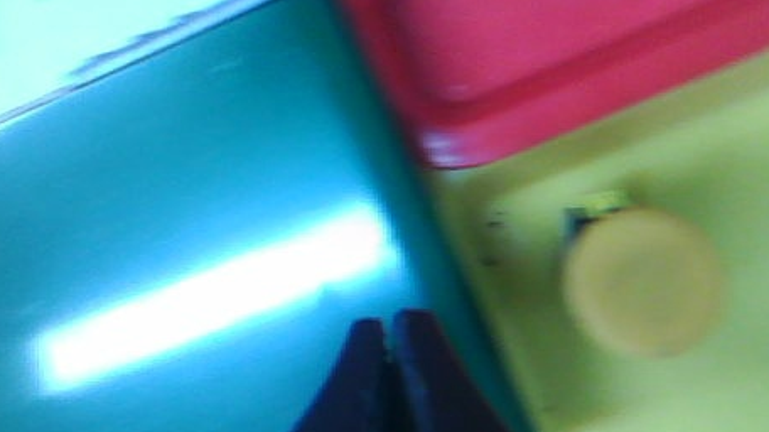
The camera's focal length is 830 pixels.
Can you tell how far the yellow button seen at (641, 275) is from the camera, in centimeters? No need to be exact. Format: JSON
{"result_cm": 21}
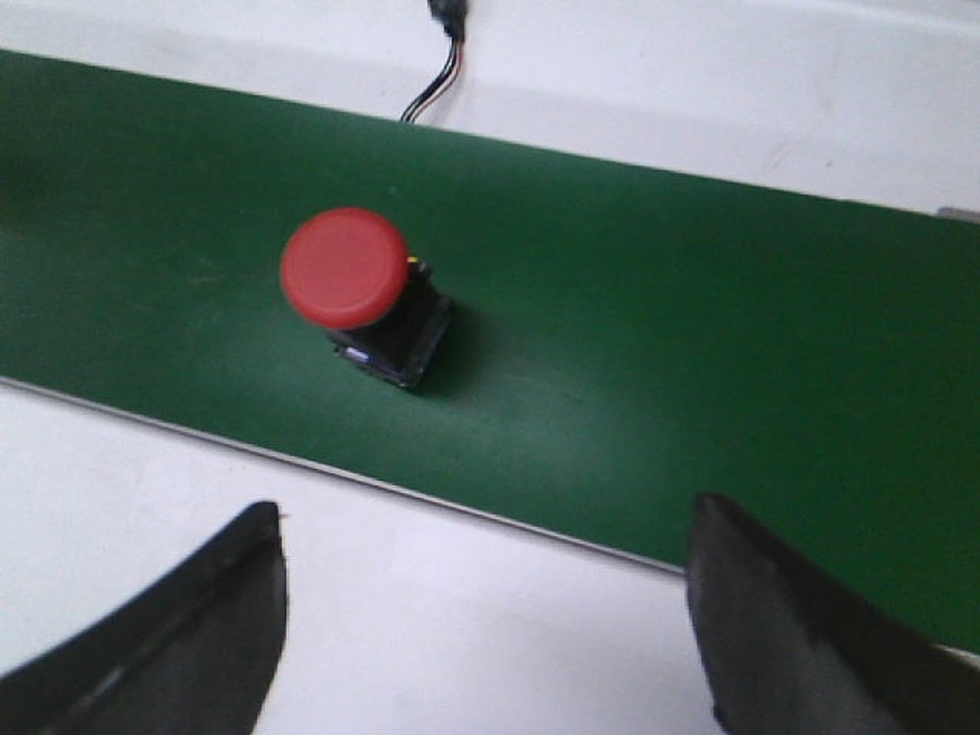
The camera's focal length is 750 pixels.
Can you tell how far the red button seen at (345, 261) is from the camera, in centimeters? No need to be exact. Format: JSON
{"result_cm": 21}
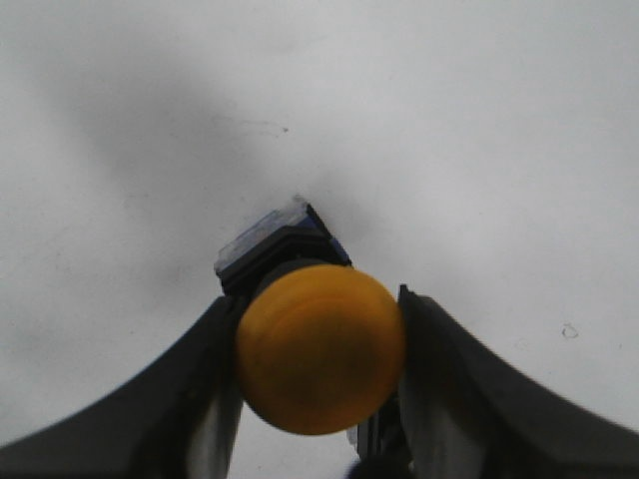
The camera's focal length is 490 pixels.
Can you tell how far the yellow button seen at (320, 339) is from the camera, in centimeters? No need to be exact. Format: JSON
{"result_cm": 10}
